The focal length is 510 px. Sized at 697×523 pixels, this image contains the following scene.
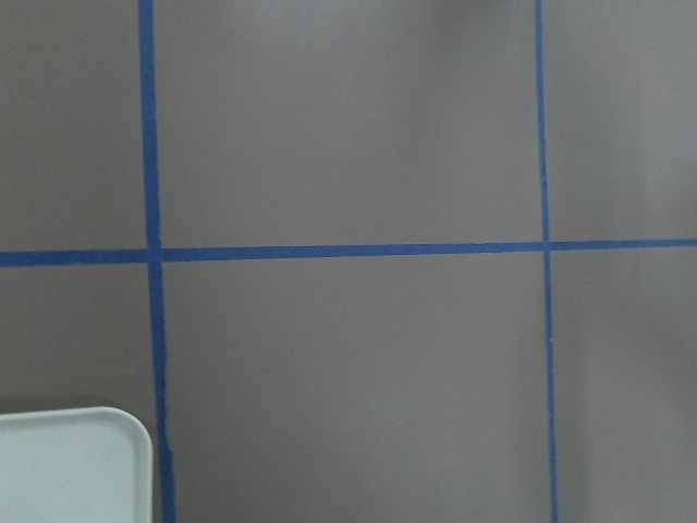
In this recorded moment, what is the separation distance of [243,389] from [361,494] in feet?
0.484

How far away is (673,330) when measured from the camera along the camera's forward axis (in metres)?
0.654

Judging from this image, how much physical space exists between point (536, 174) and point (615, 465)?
1.181ft

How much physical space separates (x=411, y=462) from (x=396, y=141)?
29.7cm

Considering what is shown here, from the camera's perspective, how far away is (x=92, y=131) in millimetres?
352

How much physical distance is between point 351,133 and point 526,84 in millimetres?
223

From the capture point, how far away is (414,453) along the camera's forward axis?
47.2 centimetres

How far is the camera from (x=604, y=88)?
0.595 metres

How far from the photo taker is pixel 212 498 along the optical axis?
38.9 cm

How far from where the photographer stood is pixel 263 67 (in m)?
0.407

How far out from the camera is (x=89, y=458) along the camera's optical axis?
0.349 metres

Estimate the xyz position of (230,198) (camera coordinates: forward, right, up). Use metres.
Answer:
(0.395, -0.093, 0.051)

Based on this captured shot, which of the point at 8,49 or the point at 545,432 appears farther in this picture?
the point at 545,432

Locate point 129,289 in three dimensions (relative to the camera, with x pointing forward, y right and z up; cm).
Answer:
(36.2, -15.7, -1.8)

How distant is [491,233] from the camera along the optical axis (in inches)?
20.31

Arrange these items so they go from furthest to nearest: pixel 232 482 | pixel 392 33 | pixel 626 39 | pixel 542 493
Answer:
pixel 626 39
pixel 542 493
pixel 392 33
pixel 232 482

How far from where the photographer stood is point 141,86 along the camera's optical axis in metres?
0.366

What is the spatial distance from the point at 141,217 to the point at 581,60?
19.89 inches

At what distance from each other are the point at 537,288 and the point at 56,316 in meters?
0.449

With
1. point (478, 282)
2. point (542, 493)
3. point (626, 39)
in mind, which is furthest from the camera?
point (626, 39)

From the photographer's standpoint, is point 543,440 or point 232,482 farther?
point 543,440

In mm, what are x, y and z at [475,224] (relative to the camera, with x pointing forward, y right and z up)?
(506, 126, 39)

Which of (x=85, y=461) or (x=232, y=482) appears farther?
(x=232, y=482)
